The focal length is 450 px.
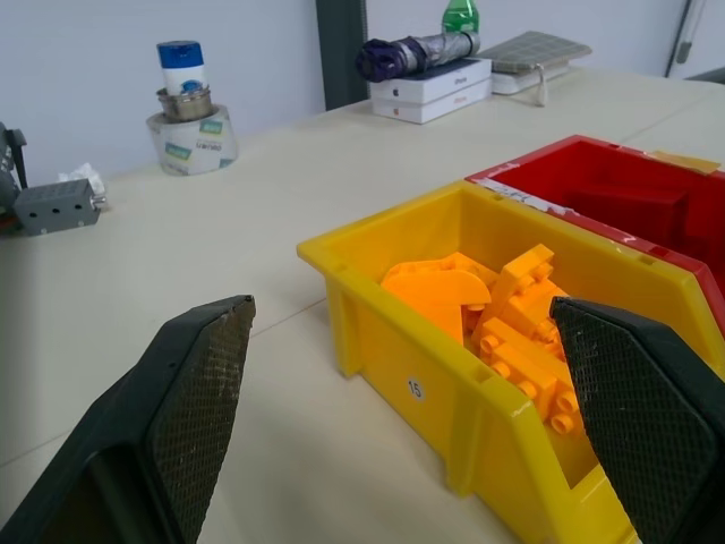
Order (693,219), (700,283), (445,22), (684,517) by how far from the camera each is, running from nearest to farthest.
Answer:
(684,517) → (700,283) → (693,219) → (445,22)

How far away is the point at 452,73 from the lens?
0.62m

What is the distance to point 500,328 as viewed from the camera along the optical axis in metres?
0.23

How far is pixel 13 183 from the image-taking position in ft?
1.44

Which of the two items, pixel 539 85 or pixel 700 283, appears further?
pixel 539 85

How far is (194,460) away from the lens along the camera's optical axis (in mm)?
68

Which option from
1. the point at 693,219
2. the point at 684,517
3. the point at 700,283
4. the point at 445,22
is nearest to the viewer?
the point at 684,517

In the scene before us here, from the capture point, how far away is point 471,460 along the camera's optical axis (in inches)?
6.95

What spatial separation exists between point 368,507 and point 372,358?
70 millimetres

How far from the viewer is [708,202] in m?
0.28

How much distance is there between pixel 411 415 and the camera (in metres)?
0.22

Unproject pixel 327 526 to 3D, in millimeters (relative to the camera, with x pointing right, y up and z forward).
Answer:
(-15, -107, 188)

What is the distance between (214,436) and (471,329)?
19.0cm

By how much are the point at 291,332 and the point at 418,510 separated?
13.6cm

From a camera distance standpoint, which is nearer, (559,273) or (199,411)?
(199,411)

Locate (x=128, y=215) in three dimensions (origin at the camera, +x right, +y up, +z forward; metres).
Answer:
(-0.238, 0.060, 0.451)

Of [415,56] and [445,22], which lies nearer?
[415,56]

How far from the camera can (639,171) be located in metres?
0.30

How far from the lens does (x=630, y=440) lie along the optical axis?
73 millimetres

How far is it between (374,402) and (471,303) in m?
0.07

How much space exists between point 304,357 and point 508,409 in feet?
0.50

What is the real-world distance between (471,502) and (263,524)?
90 millimetres

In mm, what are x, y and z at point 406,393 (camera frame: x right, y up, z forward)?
(21, -58, 216)
